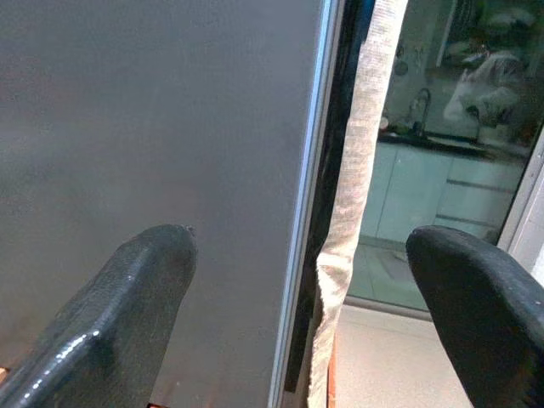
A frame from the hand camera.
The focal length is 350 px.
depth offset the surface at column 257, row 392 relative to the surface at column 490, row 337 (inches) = 7.5
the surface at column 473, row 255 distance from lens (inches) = 3.0
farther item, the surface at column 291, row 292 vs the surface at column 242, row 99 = surface at column 291, row 292
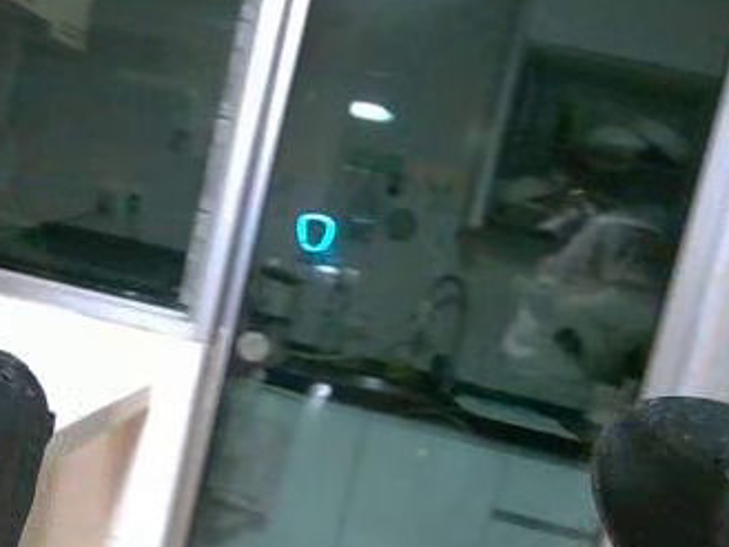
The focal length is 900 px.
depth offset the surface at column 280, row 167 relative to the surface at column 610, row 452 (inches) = 43.2
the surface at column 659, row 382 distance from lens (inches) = 42.4
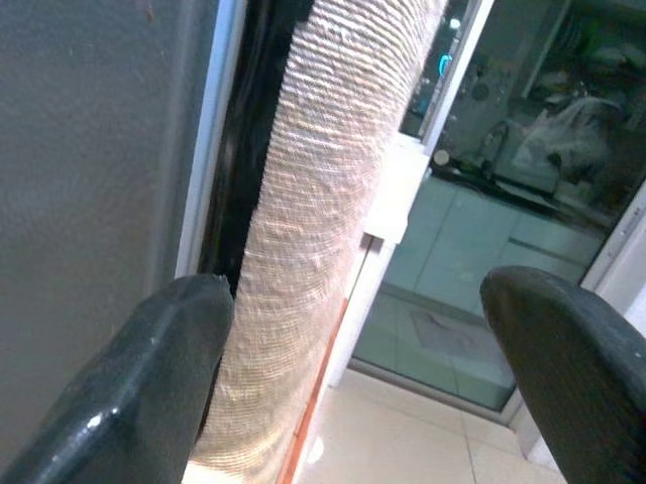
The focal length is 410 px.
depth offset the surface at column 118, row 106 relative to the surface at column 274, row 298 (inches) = -0.9
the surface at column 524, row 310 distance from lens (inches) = 3.3
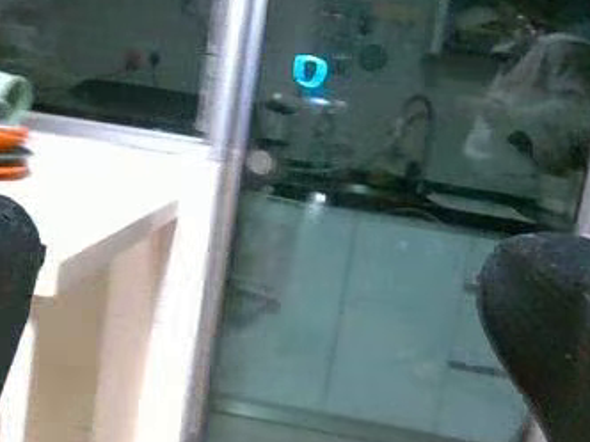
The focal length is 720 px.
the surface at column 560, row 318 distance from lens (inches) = 3.3
